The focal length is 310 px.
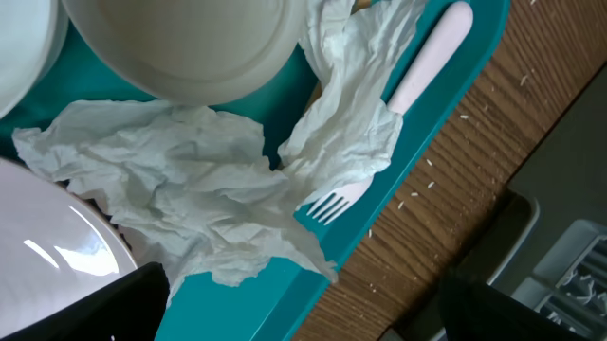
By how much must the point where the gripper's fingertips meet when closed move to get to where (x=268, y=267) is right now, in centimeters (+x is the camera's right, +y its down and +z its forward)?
(-2.3, 3.0, 10.9)

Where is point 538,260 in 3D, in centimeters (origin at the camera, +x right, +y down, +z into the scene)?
(16.4, 6.3, 21.4)

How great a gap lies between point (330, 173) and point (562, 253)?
6.94 inches

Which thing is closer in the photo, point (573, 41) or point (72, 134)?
point (72, 134)

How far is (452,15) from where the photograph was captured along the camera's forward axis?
0.179 m

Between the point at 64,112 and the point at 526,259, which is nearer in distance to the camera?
the point at 64,112

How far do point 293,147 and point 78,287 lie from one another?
0.137m

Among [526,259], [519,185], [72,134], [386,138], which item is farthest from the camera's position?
[519,185]

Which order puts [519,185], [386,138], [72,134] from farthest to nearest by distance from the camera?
[519,185]
[386,138]
[72,134]

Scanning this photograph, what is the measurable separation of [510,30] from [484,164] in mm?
97

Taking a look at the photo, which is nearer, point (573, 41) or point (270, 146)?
point (270, 146)

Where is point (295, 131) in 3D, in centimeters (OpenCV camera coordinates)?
(-0.4, -1.8, 13.9)

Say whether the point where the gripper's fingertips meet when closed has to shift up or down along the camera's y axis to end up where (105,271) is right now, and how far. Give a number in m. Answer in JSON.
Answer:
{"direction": "down", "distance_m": 0.019}

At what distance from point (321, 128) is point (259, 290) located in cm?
12.6

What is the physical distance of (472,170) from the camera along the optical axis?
0.786ft

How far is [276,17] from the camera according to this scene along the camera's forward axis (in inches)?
3.14

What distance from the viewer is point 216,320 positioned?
20.4 cm

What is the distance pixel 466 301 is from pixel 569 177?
0.212 meters

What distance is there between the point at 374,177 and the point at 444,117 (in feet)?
0.187

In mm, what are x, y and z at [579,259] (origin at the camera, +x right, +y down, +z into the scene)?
(179, 57, 199)

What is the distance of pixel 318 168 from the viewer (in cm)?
14.8

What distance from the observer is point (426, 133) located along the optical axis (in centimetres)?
19.3

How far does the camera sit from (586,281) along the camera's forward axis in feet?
0.627

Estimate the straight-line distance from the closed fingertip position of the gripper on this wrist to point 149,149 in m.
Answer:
0.085

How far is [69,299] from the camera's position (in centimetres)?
16.3

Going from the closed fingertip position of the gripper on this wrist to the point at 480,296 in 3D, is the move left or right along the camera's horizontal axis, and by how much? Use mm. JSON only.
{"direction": "right", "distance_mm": 45}

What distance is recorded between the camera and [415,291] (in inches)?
10.31
